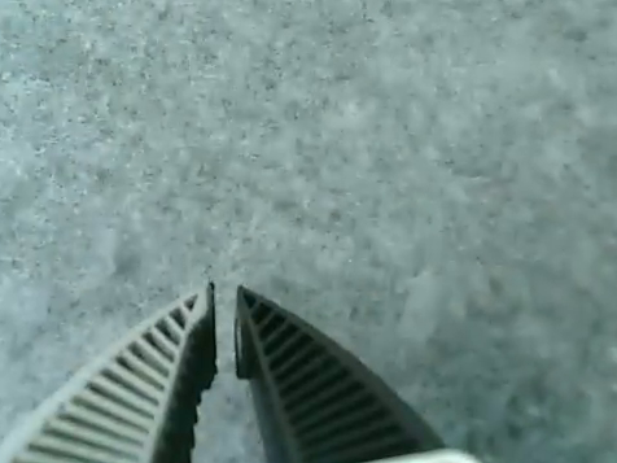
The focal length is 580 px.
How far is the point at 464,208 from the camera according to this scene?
172 mm

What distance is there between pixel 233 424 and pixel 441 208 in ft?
0.273

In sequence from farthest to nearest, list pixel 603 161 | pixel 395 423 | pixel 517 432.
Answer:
pixel 603 161
pixel 517 432
pixel 395 423

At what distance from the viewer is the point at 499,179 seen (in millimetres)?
176

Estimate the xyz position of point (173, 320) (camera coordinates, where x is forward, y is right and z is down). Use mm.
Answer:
(115, -27, 18)

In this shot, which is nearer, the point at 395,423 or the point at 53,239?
the point at 395,423

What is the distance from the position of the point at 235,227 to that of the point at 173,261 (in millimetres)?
20

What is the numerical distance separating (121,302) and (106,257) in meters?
0.014

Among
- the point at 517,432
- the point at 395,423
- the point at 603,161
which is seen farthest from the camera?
the point at 603,161

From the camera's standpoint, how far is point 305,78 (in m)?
0.184

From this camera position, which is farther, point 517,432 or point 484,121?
point 484,121

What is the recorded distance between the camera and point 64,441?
0.277 ft

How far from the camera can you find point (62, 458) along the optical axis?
0.081 metres

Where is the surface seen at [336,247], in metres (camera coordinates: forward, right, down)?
(0.167, 0.008, 0.004)

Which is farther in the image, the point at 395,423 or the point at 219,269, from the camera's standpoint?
the point at 219,269

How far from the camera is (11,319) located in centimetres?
15.5

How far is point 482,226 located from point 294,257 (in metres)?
0.055

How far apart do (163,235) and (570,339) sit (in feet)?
0.375

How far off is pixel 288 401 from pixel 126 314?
7.7 cm

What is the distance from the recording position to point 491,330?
0.527ft

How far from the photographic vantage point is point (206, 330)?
0.120m

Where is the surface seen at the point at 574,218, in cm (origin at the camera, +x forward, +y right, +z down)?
(17.2, 7.6, -0.4)

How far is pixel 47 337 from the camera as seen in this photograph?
154 mm
